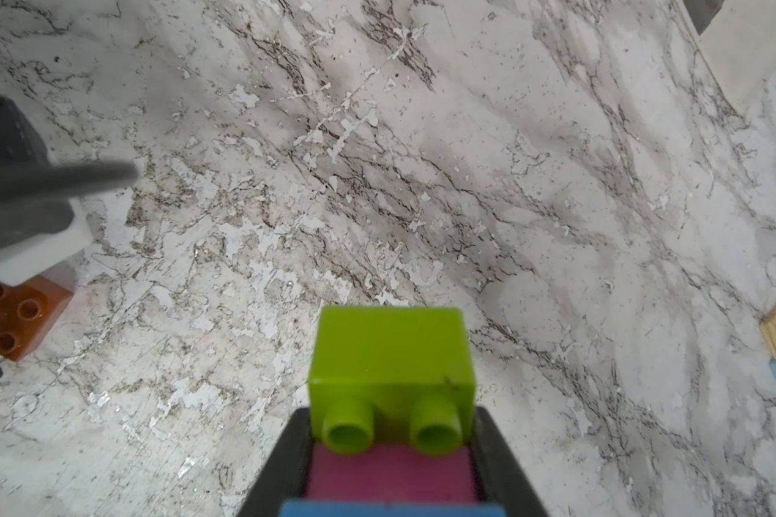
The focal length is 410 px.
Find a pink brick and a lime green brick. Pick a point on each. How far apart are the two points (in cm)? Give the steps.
Pink brick: at (390, 478), depth ≈ 7.2 cm
Lime green brick: at (390, 350), depth ≈ 7.7 cm
Gap across the image ≈ 1.9 cm
Depth gap = 7.7 - 7.2 = 0.5 cm
Straight-line distance = sqrt(gap across the image^2 + depth gap^2) = sqrt(1.9^2 + 0.5^2) = 2.0 cm
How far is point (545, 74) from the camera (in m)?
0.323
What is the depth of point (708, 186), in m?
0.383
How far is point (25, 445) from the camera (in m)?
0.210
